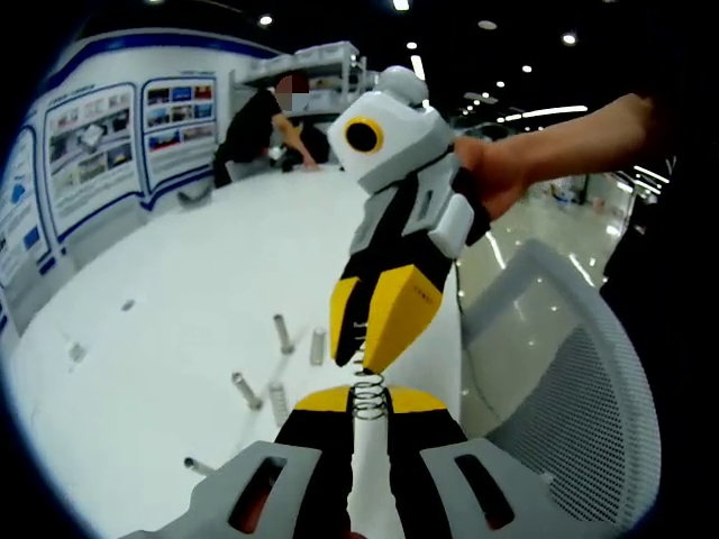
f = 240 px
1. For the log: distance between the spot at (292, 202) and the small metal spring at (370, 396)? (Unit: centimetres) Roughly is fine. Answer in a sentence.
distance from the spot at (292, 202) to the small metal spring at (370, 396) is roughly 79 cm
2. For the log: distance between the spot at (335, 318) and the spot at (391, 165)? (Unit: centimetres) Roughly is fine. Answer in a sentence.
distance from the spot at (335, 318) to the spot at (391, 165) is roughly 11 cm
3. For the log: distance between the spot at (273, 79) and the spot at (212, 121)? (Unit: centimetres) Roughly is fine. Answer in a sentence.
distance from the spot at (273, 79) to the spot at (212, 121) is roughly 84 cm
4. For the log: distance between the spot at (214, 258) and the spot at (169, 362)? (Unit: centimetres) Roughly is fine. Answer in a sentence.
distance from the spot at (214, 258) to the spot at (169, 362) is roughly 29 cm
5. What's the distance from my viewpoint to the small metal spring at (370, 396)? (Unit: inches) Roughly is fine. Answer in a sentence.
The distance between the lens and the small metal spring at (370, 396) is 4 in.
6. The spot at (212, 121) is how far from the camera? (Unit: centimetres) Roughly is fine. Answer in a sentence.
From where the picture was taken, the spot at (212, 121) is about 179 cm away.
